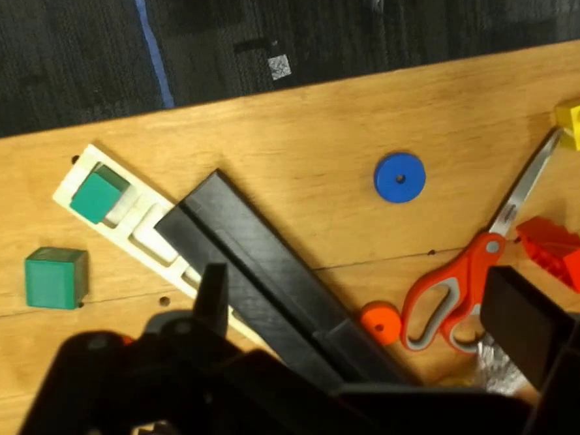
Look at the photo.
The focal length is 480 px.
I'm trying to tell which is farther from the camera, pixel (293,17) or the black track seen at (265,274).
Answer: Pixel (293,17)
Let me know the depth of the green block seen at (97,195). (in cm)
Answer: 33.4 centimetres
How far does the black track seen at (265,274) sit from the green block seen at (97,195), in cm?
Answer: 13.6 centimetres
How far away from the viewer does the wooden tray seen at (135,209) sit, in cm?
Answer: 36.4 centimetres
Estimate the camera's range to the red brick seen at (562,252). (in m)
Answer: 0.338 metres
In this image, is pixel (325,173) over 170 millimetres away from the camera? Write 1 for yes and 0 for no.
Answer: 1
